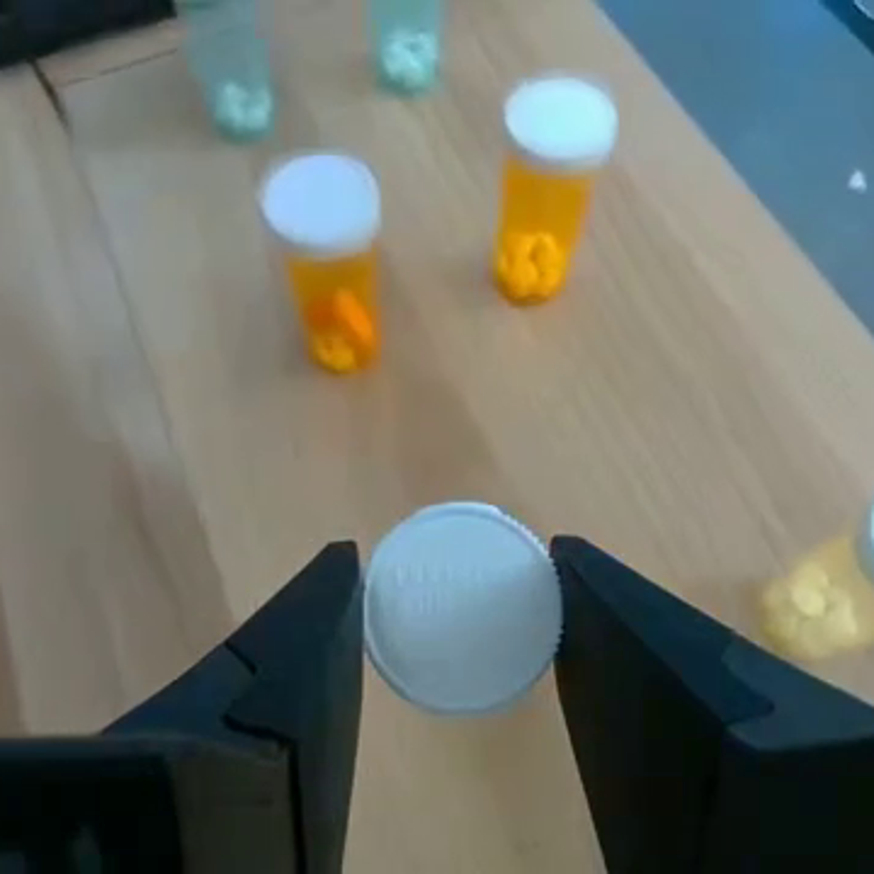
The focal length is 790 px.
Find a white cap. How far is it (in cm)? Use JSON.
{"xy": [460, 571], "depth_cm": 9.8}
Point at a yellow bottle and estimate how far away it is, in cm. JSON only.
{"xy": [319, 197], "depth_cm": 17.5}
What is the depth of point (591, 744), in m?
0.086
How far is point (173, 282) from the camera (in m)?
0.243
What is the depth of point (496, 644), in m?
0.096
